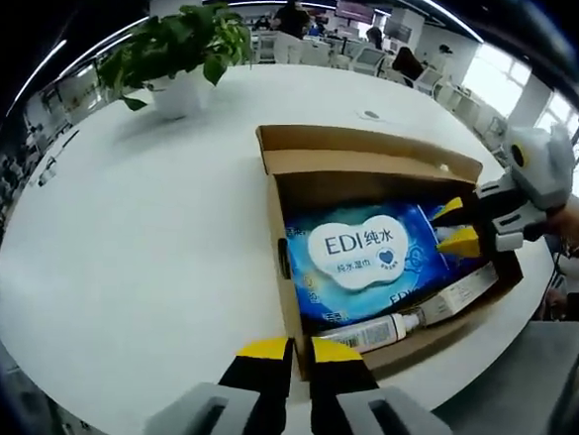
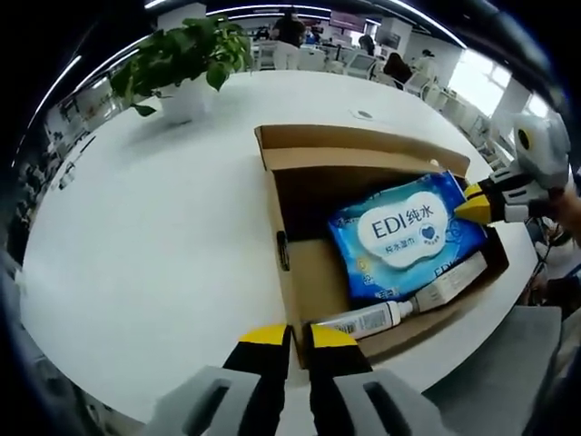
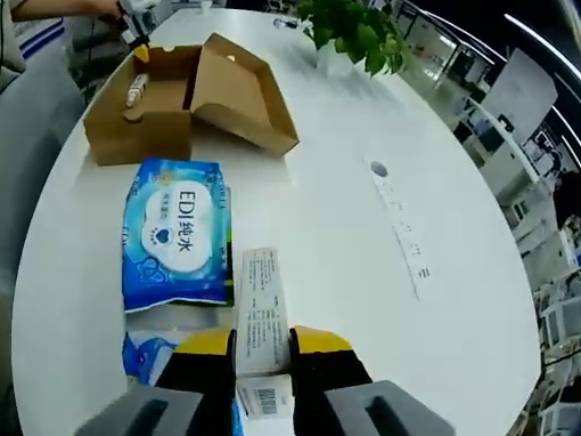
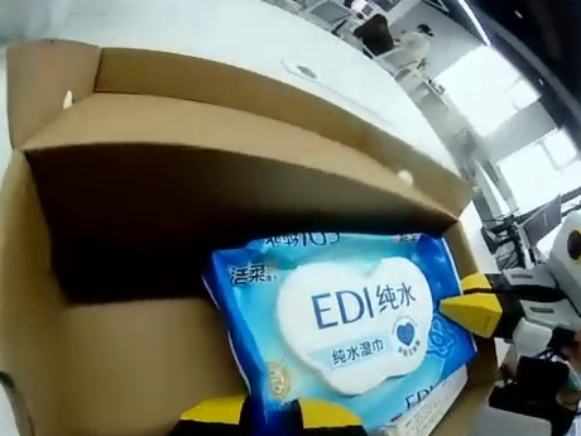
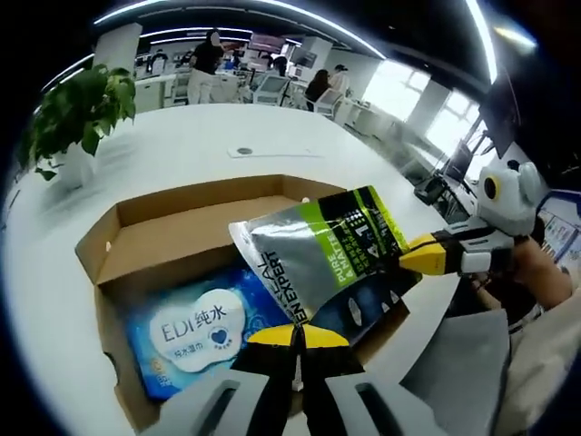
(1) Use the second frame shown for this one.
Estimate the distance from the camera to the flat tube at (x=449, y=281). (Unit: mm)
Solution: Looks like 145 millimetres.
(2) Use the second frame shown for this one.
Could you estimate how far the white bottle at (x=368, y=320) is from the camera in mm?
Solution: Depth: 157 millimetres.
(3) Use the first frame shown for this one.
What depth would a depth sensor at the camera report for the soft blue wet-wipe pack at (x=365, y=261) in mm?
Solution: Roughly 186 millimetres from the viewpoint.
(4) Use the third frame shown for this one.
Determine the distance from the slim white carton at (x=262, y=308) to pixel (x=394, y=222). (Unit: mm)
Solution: Estimated: 316 millimetres.
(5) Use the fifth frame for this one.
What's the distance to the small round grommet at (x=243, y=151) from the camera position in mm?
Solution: That's 455 millimetres.
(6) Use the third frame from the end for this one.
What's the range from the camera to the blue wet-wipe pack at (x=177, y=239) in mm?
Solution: 218 millimetres from the camera.
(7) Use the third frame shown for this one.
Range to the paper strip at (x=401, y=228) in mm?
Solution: About 370 millimetres.
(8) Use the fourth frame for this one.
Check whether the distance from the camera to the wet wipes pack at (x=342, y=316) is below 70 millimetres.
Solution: no
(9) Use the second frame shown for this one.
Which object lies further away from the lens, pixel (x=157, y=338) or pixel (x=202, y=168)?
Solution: That would be pixel (x=202, y=168).
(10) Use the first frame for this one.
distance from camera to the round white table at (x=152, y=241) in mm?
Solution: Estimated at 225 millimetres.
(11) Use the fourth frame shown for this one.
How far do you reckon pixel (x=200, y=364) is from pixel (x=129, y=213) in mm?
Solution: About 88 millimetres, straight-line.
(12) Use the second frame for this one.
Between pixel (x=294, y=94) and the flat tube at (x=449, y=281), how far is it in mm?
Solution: About 613 millimetres apart.
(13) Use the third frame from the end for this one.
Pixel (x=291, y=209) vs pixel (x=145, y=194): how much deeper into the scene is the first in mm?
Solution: It's 91 millimetres deeper.
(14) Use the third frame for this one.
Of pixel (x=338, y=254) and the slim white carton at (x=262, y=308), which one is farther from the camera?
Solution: It's pixel (x=338, y=254).
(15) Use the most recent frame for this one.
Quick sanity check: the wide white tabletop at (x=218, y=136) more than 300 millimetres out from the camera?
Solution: yes
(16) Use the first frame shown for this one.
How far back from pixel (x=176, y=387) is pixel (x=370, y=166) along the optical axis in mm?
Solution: 154 millimetres.
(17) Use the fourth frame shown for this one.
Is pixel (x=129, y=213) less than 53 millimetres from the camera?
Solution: no
